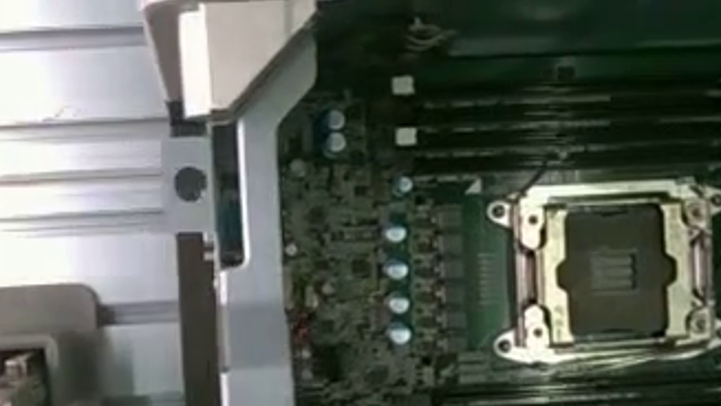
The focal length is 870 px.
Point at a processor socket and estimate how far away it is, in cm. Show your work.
Pixel: (614, 257)
Opposite edges: (514, 275), (713, 267)
Size in pixels = √((713 - 514)² + (275 - 267)²) = 199 px
Real size ≈ 8.4 cm
Depth = focal length × real size / size in pixels = 870 × 8.4 / 199 = 36.7 cm
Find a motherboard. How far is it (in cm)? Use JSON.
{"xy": [614, 332], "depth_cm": 36.0}
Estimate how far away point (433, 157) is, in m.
0.355
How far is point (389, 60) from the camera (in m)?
0.348
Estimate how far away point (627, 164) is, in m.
0.358
